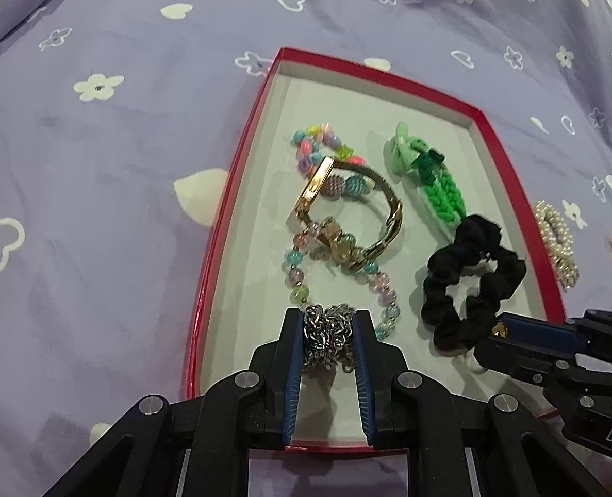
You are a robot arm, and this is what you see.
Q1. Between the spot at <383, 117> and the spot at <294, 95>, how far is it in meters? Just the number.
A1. 0.080

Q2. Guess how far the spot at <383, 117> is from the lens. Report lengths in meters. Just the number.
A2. 0.257

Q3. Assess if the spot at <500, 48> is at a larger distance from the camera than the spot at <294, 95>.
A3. yep

